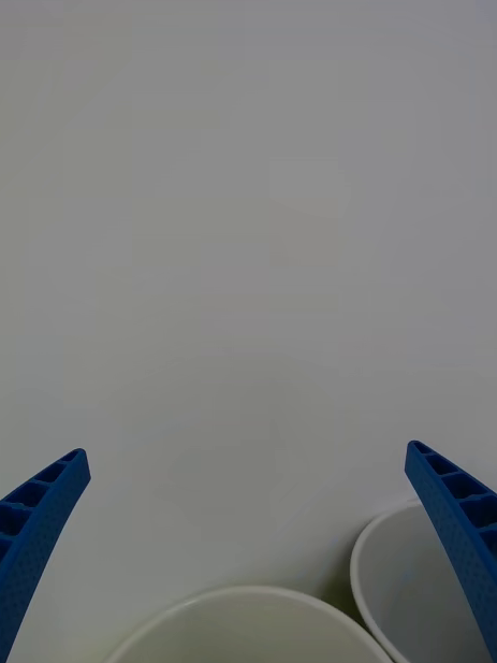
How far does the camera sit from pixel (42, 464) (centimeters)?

around 25.8cm

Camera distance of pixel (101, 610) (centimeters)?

around 28.7cm

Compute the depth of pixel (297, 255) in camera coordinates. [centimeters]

around 32.5cm

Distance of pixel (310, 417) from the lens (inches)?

around 13.7in

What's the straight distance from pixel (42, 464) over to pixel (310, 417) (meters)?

around 0.200m

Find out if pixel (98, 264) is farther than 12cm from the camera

yep

